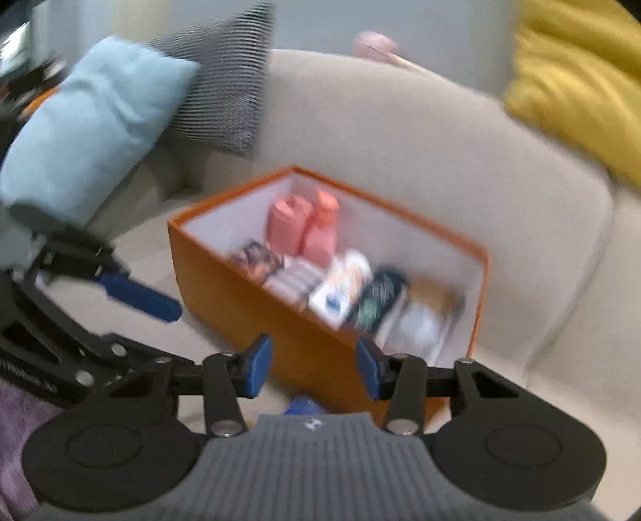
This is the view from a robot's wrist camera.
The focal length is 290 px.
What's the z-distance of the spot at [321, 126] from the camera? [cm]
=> Around 38.4 centimetres.
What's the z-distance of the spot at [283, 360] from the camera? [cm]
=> Around 26.3 centimetres.
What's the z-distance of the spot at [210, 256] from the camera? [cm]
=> Around 24.4 centimetres.
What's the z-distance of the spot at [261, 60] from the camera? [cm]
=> Around 35.8 centimetres.
